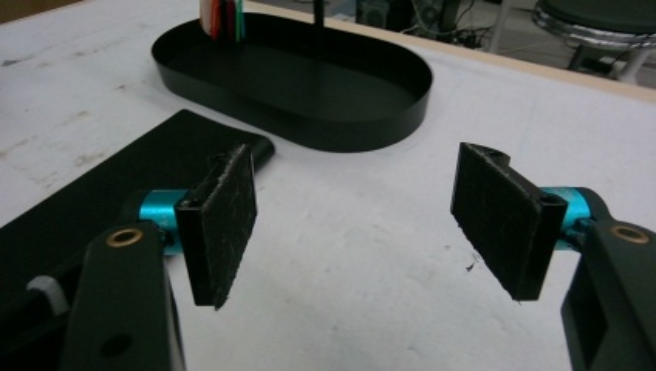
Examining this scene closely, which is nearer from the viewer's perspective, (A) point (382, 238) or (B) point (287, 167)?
(A) point (382, 238)

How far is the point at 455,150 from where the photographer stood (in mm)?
267

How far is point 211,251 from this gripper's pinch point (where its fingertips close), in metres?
0.051

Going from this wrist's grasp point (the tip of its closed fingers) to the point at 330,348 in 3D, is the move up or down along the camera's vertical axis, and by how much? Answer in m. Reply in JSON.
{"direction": "down", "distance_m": 0.073}

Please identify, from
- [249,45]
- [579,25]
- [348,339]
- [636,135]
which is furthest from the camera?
[579,25]

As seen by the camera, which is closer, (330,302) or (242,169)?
(242,169)

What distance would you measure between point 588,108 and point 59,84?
0.528 m

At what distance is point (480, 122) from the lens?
0.292 m

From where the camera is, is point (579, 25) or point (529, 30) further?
point (529, 30)

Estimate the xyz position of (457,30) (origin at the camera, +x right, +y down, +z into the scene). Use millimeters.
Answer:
(695, -832, 1796)

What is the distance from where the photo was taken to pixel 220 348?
16.3cm

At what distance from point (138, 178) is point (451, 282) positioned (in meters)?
0.205

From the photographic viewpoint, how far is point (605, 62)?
1.635m

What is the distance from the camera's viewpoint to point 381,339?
0.542ft

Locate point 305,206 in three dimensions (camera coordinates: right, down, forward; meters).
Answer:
(-0.015, 0.014, 0.227)

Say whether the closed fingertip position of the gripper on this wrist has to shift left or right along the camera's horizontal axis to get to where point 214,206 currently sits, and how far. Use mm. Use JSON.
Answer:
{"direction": "left", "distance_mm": 35}

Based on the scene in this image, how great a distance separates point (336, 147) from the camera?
0.262 meters

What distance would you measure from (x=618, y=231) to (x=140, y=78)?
1.347 ft

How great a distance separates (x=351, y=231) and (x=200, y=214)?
0.485 ft

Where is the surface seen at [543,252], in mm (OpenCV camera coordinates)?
(50, 16, 77)

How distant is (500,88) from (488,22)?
83.24 inches

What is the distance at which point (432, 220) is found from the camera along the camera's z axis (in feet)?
0.712

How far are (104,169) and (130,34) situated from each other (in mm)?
310

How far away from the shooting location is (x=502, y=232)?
8.7 cm

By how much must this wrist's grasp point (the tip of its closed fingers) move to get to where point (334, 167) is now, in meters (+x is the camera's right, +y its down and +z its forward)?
(-0.003, -0.019, 0.142)

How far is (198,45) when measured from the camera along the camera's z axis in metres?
0.403

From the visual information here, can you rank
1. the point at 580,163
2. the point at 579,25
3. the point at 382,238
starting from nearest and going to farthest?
the point at 382,238 → the point at 580,163 → the point at 579,25
